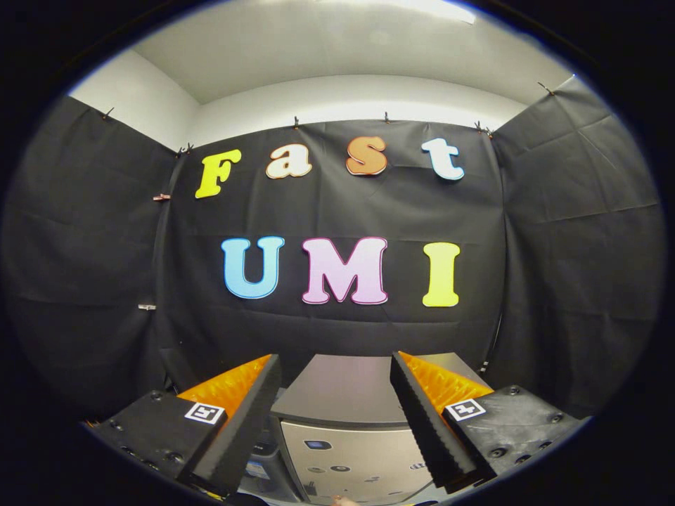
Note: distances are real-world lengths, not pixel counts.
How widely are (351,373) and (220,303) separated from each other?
2.611 feet

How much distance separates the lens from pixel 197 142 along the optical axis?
1.284 metres

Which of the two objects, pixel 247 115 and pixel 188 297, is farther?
pixel 247 115

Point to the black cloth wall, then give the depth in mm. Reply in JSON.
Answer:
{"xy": [337, 210], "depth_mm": 1000}

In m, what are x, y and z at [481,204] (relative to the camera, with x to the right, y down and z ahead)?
(0.694, -0.278, 0.933)

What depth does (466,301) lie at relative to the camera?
0.873 meters

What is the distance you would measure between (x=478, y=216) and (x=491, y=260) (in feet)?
0.785

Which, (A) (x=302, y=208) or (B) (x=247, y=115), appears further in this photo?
(B) (x=247, y=115)

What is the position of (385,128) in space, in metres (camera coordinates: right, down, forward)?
(0.259, -0.778, 1.058)

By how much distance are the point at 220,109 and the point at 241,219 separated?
4.299 ft

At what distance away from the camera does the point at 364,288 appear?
93.1cm

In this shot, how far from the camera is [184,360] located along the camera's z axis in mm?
953

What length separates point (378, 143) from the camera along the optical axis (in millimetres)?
1041

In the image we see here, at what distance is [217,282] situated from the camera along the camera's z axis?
39.64 inches

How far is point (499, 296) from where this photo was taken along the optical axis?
860 mm

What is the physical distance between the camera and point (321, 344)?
0.907 meters

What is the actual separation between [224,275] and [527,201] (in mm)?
1499

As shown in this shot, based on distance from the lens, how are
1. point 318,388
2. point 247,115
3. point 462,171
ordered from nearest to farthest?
point 318,388, point 462,171, point 247,115
